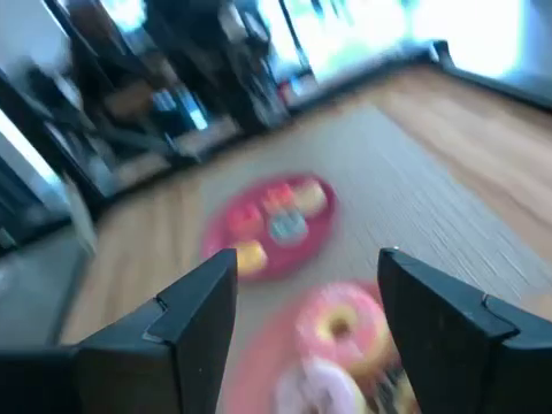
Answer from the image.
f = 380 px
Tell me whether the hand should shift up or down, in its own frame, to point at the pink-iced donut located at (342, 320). The gripper should go down.
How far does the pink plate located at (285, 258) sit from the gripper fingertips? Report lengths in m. That's about 0.351 m.
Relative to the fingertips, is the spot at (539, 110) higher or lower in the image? In the image, the spot at (539, 110) appears higher than the fingertips.
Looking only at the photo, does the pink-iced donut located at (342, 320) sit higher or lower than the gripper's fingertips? The pink-iced donut located at (342, 320) is lower in the photo.
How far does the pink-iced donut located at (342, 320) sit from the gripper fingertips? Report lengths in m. That's about 0.241 m.
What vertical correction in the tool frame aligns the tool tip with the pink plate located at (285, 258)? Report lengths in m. You'd move 0.165 m down.
